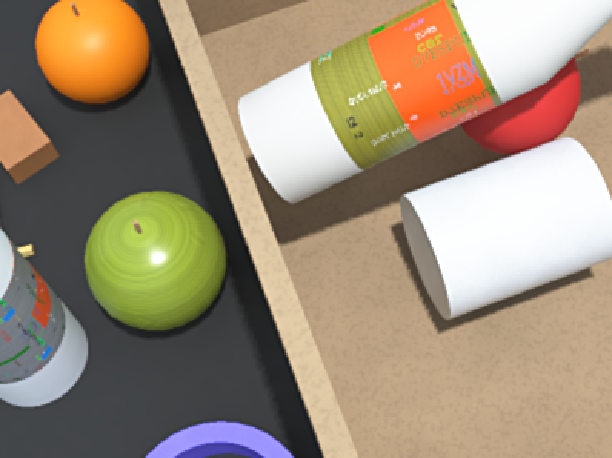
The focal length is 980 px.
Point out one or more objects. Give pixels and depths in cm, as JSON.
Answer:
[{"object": "mug", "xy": [509, 226], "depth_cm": 47.7}, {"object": "block", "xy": [13, 137], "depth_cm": 61.1}, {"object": "bottle", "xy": [462, 53], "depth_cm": 44.2}]

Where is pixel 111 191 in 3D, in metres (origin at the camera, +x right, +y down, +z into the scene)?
(-0.120, -0.023, 0.607)

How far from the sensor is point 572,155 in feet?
1.608

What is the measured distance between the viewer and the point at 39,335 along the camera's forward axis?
0.495m

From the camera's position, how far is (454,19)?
0.444 meters

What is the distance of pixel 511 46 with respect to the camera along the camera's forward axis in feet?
1.436

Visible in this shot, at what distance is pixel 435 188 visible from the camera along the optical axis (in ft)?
1.631

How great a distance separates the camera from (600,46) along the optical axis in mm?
615

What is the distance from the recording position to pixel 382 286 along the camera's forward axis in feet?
1.824

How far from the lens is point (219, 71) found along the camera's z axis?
636 mm
